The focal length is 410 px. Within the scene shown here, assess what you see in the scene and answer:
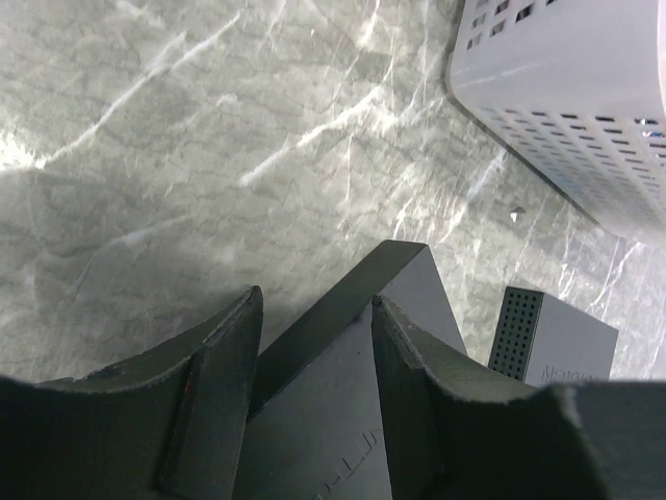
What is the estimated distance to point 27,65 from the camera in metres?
0.105

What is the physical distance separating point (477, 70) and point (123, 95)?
0.150m

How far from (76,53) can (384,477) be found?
18.5 cm

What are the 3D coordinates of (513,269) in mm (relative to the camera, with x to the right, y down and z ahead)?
(123, 11, 275)

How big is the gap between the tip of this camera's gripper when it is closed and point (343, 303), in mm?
17

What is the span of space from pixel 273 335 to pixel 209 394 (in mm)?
72

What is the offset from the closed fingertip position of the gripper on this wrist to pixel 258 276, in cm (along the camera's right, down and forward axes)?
(-2.2, -0.9, 0.4)

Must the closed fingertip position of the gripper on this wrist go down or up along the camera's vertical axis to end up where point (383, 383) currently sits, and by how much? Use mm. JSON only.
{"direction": "down", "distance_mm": 19}

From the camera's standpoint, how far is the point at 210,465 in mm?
91

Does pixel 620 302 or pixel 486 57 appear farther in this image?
pixel 620 302

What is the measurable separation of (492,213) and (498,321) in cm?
7.3

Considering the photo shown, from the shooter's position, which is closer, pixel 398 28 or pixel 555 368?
pixel 398 28

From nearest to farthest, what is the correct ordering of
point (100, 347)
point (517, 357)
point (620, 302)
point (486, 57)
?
point (100, 347) < point (486, 57) < point (517, 357) < point (620, 302)

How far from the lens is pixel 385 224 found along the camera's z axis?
194 millimetres

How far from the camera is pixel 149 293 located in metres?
0.130

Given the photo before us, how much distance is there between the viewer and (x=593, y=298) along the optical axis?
37.6 cm

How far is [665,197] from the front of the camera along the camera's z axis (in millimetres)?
212

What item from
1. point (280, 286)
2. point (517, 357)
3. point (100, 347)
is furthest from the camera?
point (517, 357)

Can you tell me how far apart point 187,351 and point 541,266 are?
0.934 ft

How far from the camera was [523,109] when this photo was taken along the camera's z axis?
181 millimetres

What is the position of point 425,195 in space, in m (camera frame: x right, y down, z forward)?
(0.048, -0.029, 0.210)

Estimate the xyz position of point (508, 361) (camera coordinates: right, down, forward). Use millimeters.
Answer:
(112, 69, 256)

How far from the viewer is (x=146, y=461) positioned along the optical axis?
0.062m

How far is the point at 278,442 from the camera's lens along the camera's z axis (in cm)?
13.8

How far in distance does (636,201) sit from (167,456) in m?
0.280

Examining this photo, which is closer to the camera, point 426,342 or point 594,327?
point 426,342

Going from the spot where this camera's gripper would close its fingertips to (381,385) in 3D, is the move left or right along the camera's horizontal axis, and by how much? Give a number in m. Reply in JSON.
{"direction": "right", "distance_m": 0.021}
